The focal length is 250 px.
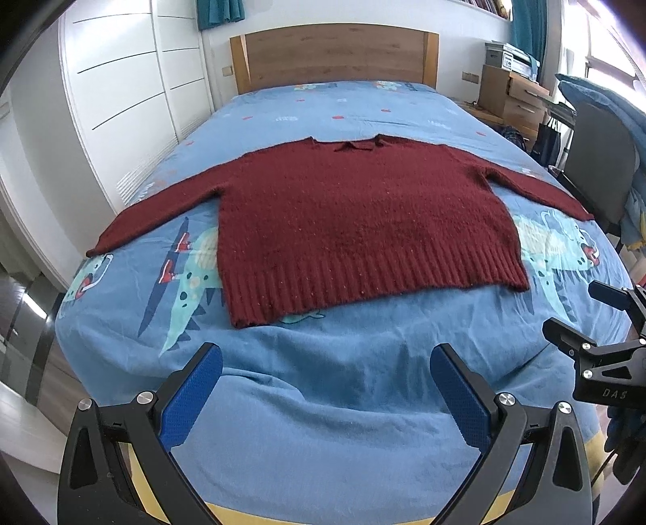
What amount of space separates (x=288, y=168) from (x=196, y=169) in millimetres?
305

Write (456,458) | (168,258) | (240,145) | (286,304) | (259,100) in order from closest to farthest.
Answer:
(456,458), (286,304), (168,258), (240,145), (259,100)

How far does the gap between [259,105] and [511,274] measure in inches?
51.13

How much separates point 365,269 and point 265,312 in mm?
131

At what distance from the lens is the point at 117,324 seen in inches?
10.96

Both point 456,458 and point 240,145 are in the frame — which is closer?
point 456,458

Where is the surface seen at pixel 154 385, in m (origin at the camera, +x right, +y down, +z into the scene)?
(-0.204, 0.137, 0.222)

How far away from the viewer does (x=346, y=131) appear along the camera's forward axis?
0.642 metres

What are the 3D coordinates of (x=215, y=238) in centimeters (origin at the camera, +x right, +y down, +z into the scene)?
(-17.8, -5.3, 37.3)

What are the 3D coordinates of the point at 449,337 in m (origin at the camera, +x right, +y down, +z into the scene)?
(0.137, 0.074, 0.243)

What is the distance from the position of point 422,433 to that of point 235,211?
402mm

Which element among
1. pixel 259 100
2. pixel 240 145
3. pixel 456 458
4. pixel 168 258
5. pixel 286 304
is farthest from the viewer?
pixel 259 100

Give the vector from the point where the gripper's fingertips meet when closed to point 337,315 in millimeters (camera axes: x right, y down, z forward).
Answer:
(14, 15, 142)

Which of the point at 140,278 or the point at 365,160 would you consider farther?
the point at 365,160

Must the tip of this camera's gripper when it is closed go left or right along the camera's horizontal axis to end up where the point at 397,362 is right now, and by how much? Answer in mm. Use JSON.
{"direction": "right", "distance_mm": 75}

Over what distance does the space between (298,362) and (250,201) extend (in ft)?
0.942

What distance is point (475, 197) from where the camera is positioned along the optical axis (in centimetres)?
36.8

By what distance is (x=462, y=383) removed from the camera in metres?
0.077

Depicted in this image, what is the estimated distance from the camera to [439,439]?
0.574ft

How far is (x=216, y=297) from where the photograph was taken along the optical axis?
0.301 meters

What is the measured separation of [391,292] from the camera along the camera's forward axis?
277 mm

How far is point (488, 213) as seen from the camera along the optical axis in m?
0.343

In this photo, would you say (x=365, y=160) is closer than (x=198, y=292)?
No

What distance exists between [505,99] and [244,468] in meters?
2.186

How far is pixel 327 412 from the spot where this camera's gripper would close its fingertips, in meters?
0.126

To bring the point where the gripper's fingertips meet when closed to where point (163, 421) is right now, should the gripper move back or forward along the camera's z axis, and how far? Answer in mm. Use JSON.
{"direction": "back", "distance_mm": 75}

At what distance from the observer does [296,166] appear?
18.44 inches
